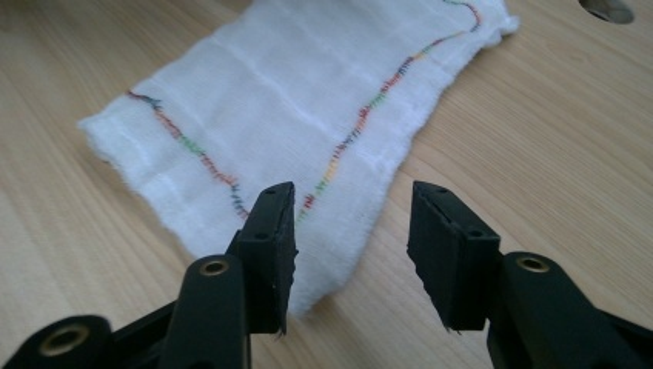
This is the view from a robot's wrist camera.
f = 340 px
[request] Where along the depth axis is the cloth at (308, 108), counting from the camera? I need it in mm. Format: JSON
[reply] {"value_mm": 192}
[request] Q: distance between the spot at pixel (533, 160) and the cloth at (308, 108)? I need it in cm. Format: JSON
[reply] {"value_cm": 13.5}
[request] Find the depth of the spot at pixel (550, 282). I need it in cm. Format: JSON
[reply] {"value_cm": 6.2}
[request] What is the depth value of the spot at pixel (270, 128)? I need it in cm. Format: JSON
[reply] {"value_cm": 18.2}
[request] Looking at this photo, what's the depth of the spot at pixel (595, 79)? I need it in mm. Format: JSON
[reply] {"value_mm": 241}
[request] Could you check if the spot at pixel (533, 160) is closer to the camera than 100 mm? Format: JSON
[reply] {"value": false}
